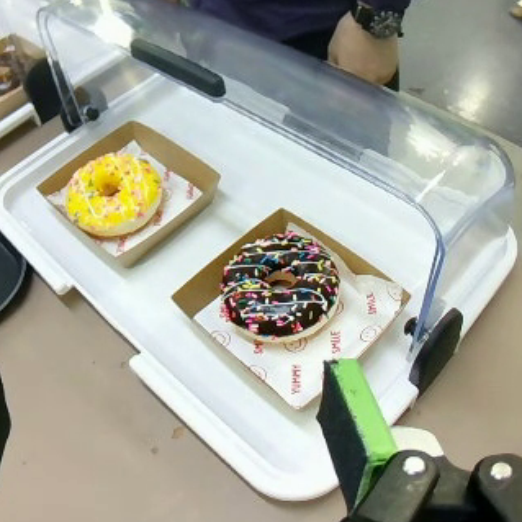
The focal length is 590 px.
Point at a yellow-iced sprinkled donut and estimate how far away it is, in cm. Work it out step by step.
Position in the image: (113, 193)
Edges: (66, 195), (161, 195)
Size in pixels = 161 - 66 = 95 px
Actual size ≈ 9.4 cm
Depth = focal length · actual size / size in pixels = 590 · 9.4 / 95 = 58.4 cm
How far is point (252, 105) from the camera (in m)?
0.377
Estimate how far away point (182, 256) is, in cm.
52.7
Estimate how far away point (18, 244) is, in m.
0.540
